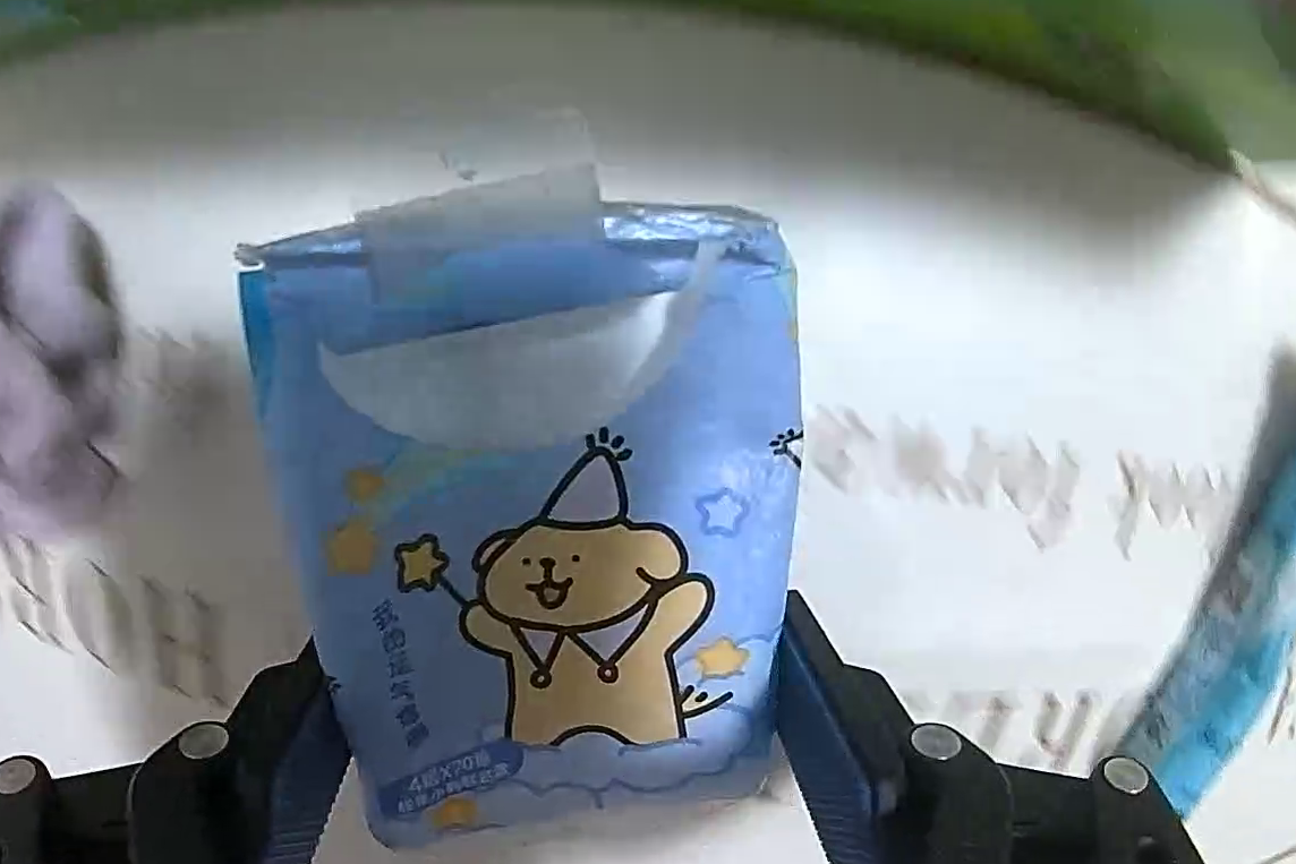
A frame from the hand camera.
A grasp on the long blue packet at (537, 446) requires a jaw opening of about 5.7 cm.
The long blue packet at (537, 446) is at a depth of 7.2 cm.
